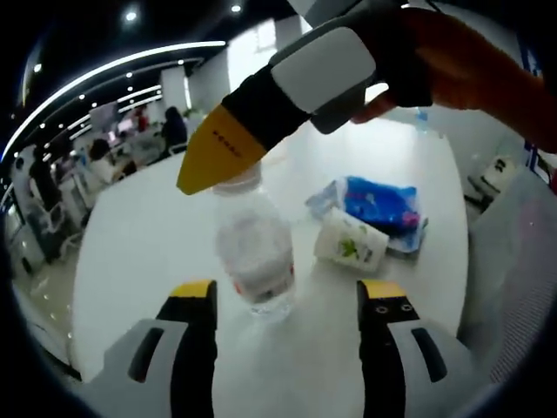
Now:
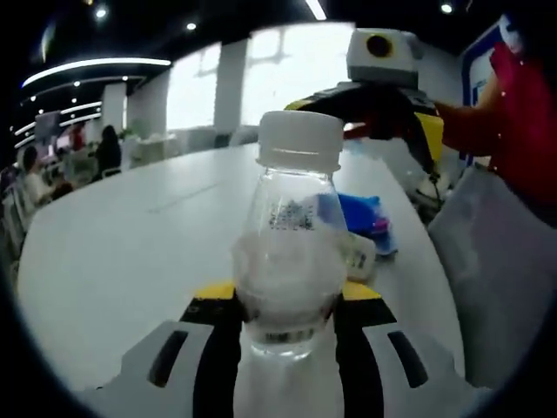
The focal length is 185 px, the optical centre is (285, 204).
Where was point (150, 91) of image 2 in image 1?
[210, 70]
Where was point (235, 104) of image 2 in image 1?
hidden
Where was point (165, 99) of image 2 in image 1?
[227, 76]
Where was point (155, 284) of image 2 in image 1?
[200, 250]
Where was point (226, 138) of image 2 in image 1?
hidden
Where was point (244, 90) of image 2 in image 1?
hidden
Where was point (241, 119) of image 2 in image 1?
hidden
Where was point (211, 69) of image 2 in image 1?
[270, 44]
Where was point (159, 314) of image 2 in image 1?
[198, 274]
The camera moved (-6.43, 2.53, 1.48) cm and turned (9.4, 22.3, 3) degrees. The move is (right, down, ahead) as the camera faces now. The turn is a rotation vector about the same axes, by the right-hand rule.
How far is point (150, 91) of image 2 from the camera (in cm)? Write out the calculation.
Match in image 1: (210, 70)
Lens distortion: too large to triangulate
Estimated depth ≈ 322.8 cm
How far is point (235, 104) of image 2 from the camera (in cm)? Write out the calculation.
Match in image 1: hidden, so can't triangulate
Estimated depth ≈ 267.4 cm
